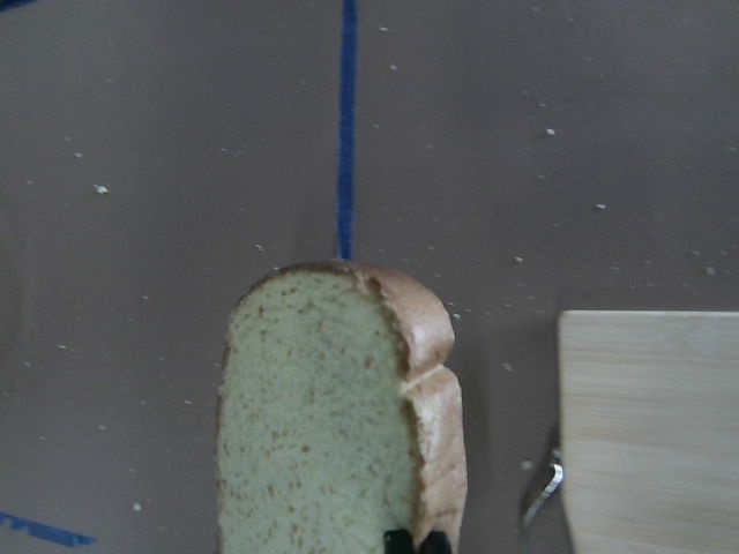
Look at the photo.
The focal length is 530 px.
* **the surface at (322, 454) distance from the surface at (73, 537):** 31 centimetres.
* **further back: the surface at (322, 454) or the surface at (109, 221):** The surface at (109, 221).
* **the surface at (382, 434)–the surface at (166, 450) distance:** 25 centimetres.
